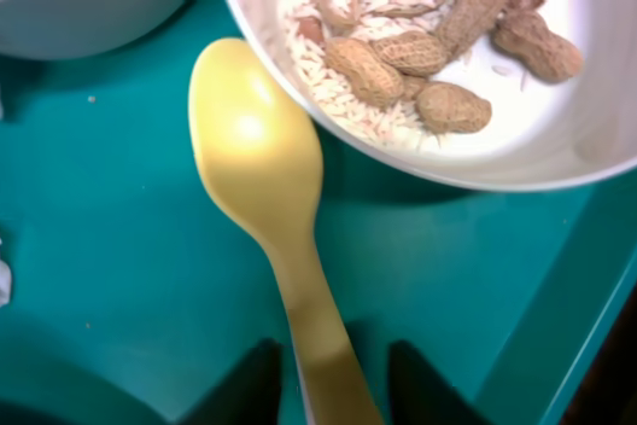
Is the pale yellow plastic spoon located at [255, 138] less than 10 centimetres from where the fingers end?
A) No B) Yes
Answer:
B
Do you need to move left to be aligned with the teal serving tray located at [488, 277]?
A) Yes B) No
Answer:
B
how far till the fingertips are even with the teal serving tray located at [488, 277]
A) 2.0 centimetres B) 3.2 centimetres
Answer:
B
